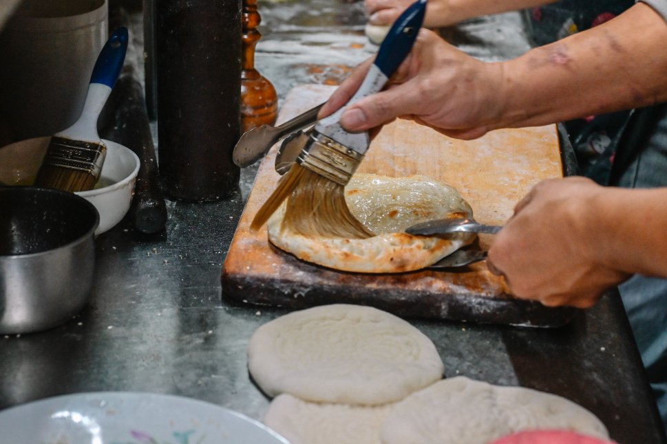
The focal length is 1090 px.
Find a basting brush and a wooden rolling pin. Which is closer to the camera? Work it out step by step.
Basting brush: pixel (83, 136), depth ~ 113.2 cm
Wooden rolling pin: pixel (135, 132), depth ~ 127.3 cm
Compare the depths: 113.2 < 127.3
Closer: basting brush
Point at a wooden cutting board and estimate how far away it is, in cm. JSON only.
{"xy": [411, 291], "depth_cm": 106.0}
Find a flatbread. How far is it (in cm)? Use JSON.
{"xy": [385, 223], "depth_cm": 114.5}
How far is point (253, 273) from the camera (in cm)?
106.2
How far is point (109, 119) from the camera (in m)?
1.376
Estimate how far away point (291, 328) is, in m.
1.013
